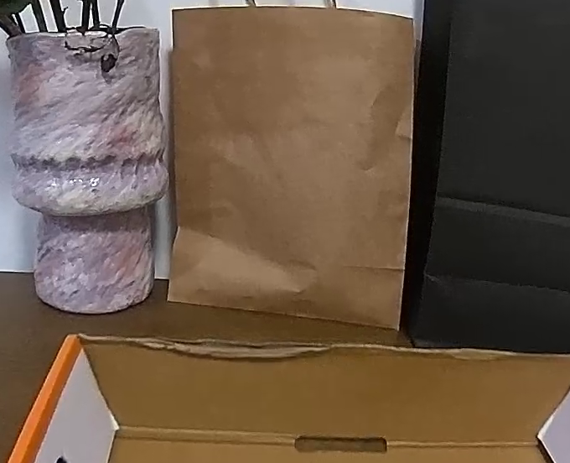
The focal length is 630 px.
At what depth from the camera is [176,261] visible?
567 mm

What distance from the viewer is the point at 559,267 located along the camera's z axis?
0.508m

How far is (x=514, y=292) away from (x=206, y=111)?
1.002ft

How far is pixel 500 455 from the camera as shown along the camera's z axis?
382mm

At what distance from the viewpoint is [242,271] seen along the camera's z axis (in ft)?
1.823

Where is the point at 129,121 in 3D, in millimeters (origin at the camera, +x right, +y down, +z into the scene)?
(-120, -90, 484)

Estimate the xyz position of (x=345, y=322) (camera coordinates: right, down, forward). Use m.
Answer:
(0.055, 0.079, 0.553)

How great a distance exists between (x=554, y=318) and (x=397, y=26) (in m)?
0.281

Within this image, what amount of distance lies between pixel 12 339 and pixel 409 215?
0.360 m

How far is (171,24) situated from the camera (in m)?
0.562

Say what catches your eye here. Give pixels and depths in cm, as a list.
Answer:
- cardboard box (85, 402): 32.0 cm

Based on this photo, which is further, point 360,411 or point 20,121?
point 20,121

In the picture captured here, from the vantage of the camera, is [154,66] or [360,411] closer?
[360,411]

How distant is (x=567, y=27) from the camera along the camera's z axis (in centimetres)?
45.9

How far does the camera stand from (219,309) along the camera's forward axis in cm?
55.8

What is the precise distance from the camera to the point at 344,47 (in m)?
0.515

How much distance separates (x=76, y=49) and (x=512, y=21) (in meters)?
0.336

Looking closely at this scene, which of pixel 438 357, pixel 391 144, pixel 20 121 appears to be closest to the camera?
pixel 438 357
